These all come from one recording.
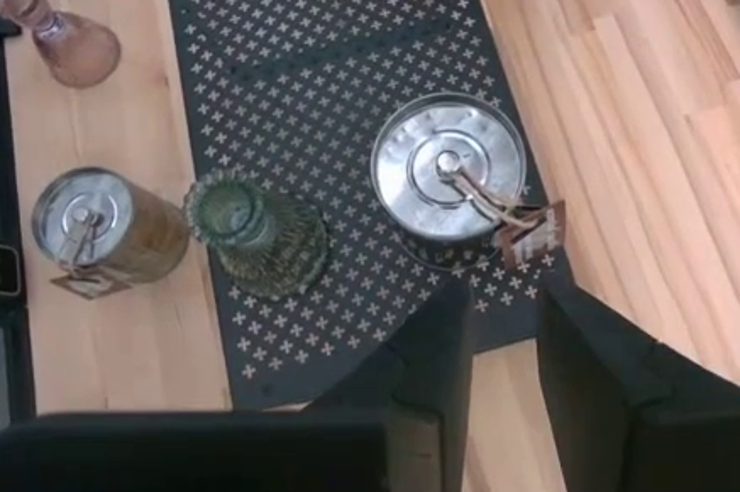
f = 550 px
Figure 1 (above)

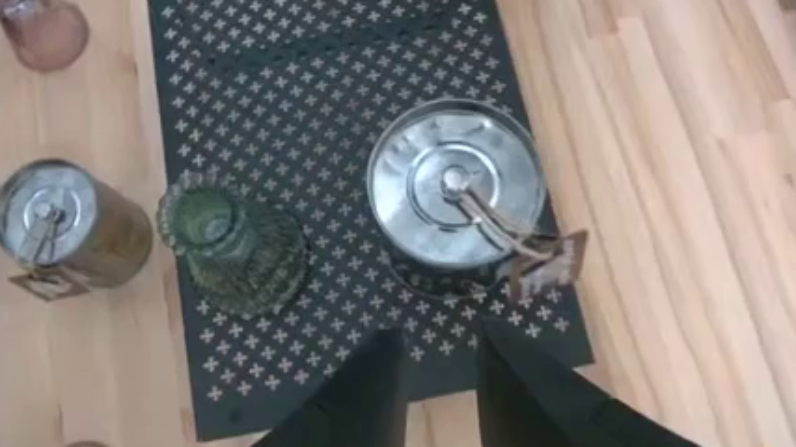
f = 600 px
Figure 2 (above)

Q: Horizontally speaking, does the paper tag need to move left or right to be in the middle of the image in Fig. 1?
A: left
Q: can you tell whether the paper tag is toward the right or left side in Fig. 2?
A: right
